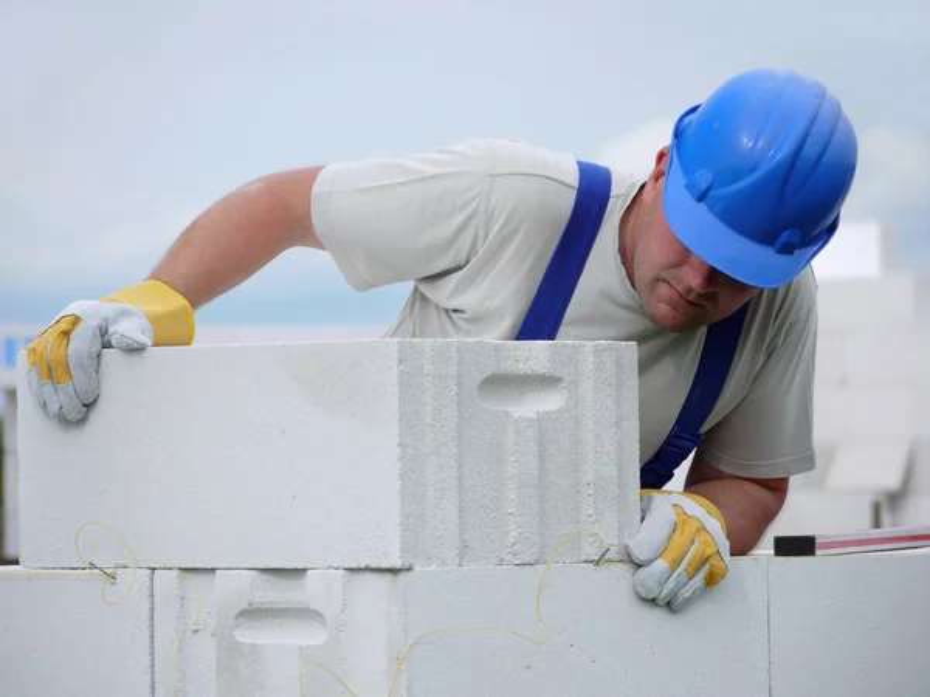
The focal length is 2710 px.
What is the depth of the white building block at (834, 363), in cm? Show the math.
Opposite edges: (830, 329), (832, 388)
Real size: about 33.7 cm
Size in the image = sqrt((832 - 830)^2 + (388 - 329)^2) = 59 px
Depth = focal length * real size / size in the image = 2710 * 33.7 / 59 = 1547.9 cm
